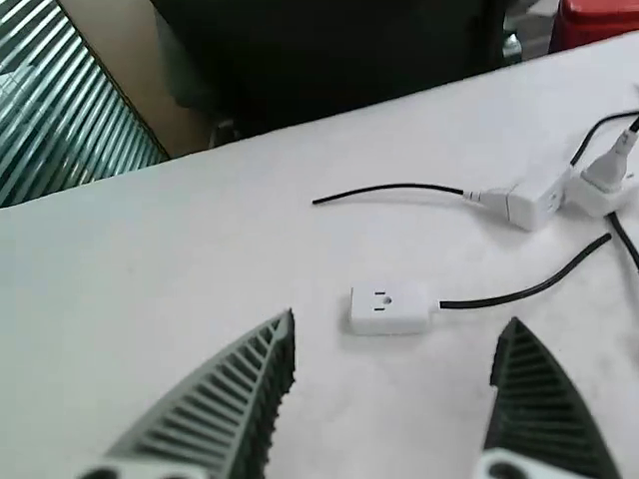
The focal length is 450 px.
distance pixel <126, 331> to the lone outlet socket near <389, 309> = 8.3 inches
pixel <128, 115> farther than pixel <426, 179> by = 24.5 inches
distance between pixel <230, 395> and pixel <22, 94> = 32.3 inches
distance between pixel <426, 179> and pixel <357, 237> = 3.1 inches
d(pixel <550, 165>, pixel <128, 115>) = 36.5 inches
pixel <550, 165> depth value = 12.3 inches
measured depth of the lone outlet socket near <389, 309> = 11.0 inches
